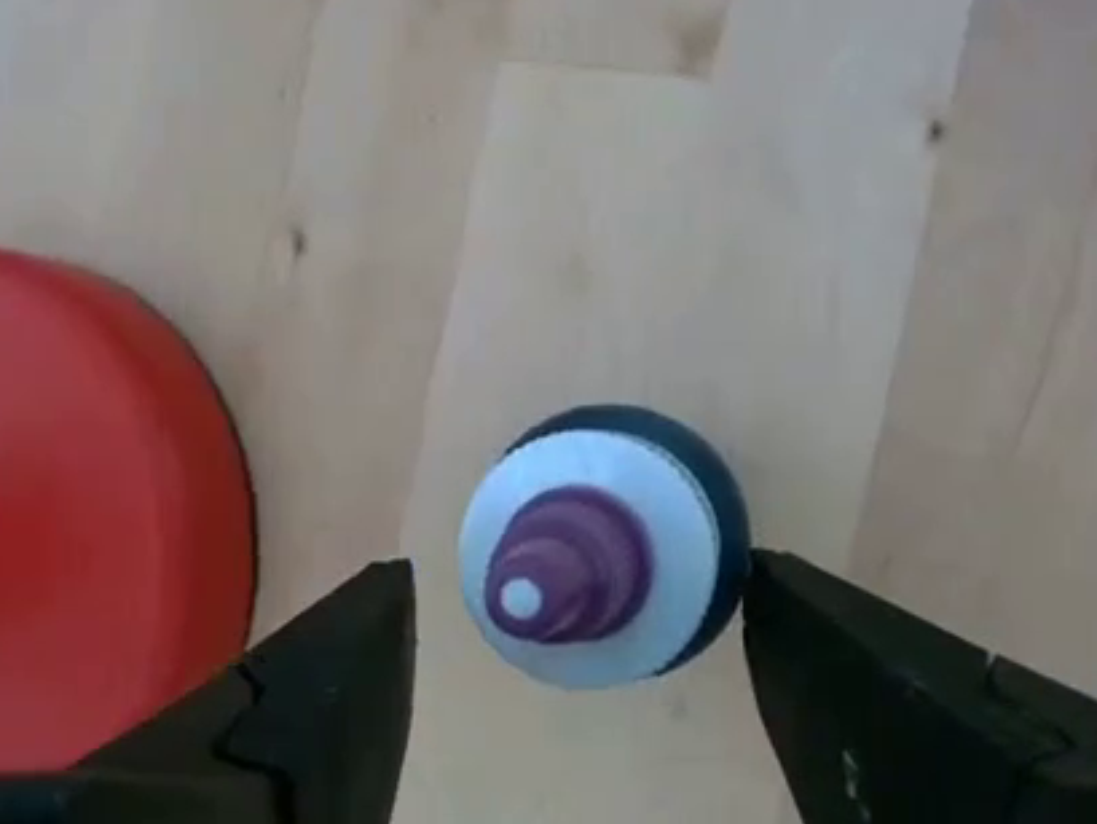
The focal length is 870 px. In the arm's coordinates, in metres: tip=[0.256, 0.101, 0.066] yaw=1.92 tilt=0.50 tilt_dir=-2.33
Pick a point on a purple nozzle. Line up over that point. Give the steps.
Purple nozzle: at (572, 559)
Where the gripper would land: (572, 576)
Offset right in the picture ≈ 0.003 m
Offset up in the picture ≈ 0.003 m
Picture right, in the arm's axes = (cos(yaw), sin(yaw)) = (cos(1.92), sin(1.92)) = (-0.342, 0.940)
Picture up, in the arm's axes = (-sin(yaw), cos(yaw)) = (-0.940, -0.342)
Move = offset right × picture right + offset up × picture up = 0.003 × (-0.342, 0.940) + 0.003 × (-0.940, -0.342) = (-0.004, 0.002) m
New position = tip + move = (0.256, 0.101) + (-0.004, 0.002) = (0.252, 0.103) m
Distance to move = √((-0.004)² + 0.002²) = 0.004 m
Lined up before moving (within 0.02 m)? 0.004 < 0.02, so yes
